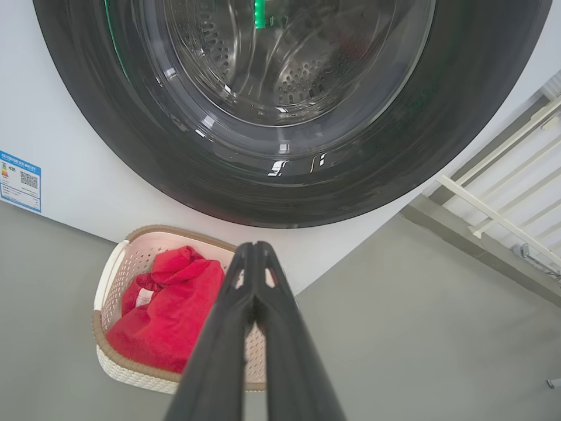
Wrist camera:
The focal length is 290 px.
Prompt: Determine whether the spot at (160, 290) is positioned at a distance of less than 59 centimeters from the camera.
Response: Yes

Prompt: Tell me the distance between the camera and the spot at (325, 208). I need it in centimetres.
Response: 42.9 centimeters

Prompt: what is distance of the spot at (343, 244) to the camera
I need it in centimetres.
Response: 49.3 centimeters

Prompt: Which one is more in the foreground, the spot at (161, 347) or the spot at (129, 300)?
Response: The spot at (161, 347)

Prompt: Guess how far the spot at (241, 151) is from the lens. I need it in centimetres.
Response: 42.3 centimeters

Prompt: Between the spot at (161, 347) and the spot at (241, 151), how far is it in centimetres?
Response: 30.0 centimeters

